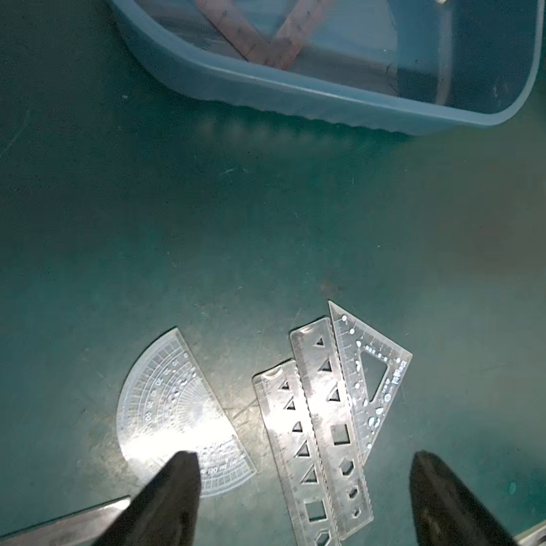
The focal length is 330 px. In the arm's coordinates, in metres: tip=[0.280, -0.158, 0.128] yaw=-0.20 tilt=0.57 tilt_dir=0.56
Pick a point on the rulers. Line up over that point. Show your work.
Rulers: at (319, 424)
Going straight down, the gripper lands at: (224, 359)
Offset right in the image ≈ 0.066 m
Offset up in the image ≈ -0.052 m
Image right, in the arm's axes = (cos(yaw), sin(yaw)) = (cos(-0.20), sin(-0.20)) = (0.980, -0.199)
Image up, in the arm's axes = (-sin(yaw), cos(yaw)) = (0.199, 0.980)
Move = offset right × image right + offset up × image up = 0.066 × (0.980, -0.199) + (-0.052) × (0.199, 0.980) = (0.054, -0.064) m
Target = tip + move = (0.280, -0.158) + (0.054, -0.064) = (0.334, -0.222) m
Length of the move = √(0.054² + (-0.064)²) = 0.084 m
Lined up before moving (within 0.02 m)? 0.084 ≥ 0.02, so no
